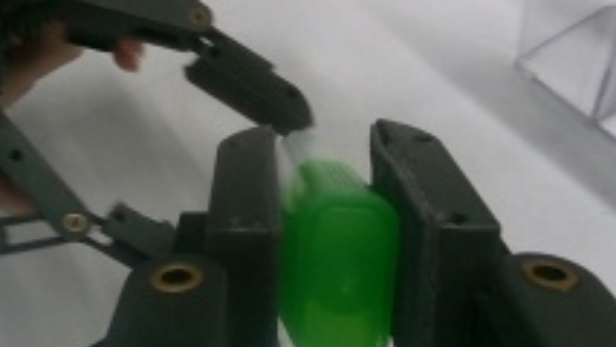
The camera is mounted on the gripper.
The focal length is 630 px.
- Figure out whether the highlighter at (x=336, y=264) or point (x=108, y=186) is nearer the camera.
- the highlighter at (x=336, y=264)
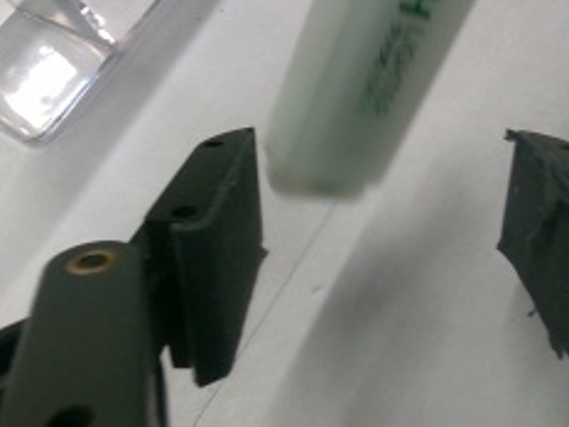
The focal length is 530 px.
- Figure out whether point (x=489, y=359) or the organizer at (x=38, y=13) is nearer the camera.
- point (x=489, y=359)
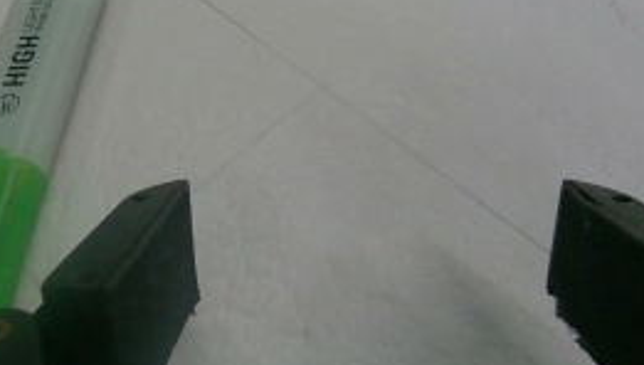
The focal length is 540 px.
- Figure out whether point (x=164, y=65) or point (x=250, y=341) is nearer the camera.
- point (x=250, y=341)
